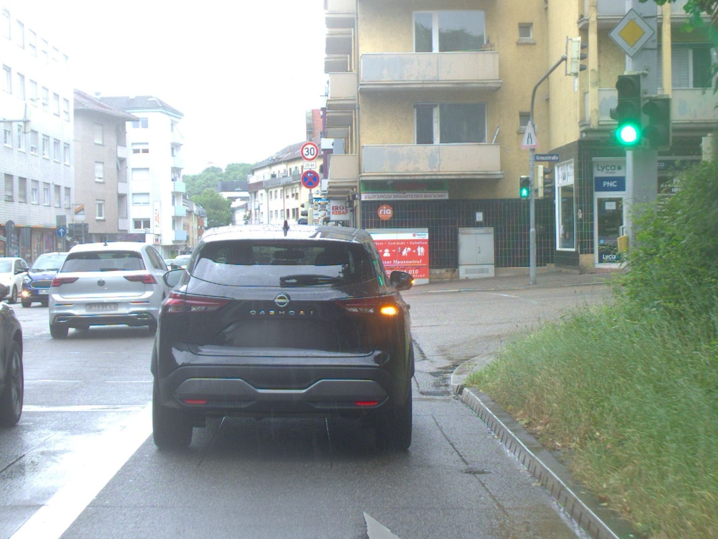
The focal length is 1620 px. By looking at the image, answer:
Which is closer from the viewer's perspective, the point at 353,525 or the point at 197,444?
the point at 353,525

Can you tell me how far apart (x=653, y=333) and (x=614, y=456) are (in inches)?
109

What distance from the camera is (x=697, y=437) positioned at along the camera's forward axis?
853cm

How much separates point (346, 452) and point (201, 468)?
95 centimetres

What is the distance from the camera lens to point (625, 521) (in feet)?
27.1

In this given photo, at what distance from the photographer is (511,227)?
52.4 metres

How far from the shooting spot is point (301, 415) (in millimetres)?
10499

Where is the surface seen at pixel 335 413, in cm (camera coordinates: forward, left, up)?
(1059, 15, -93)

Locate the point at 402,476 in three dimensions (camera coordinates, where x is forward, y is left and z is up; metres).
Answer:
(10.47, -0.28, -1.32)

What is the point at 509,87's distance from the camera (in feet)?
171

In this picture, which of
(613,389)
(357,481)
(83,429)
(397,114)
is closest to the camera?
(357,481)

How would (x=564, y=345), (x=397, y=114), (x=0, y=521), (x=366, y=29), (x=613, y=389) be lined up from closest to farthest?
(x=0, y=521) < (x=613, y=389) < (x=564, y=345) < (x=397, y=114) < (x=366, y=29)

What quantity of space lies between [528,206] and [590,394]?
41.2 m

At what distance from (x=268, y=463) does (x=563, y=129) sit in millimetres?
42725

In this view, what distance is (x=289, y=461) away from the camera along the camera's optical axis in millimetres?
10591

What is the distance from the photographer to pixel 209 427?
10558 mm

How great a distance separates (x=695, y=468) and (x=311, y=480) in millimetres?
3186

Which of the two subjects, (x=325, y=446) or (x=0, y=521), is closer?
(x=0, y=521)

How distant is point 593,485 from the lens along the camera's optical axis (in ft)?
30.2

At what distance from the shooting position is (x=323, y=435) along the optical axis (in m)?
10.5

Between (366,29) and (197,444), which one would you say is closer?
(197,444)

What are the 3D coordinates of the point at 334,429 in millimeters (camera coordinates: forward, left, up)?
(10483, 158, -1028)

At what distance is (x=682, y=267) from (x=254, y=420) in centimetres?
437
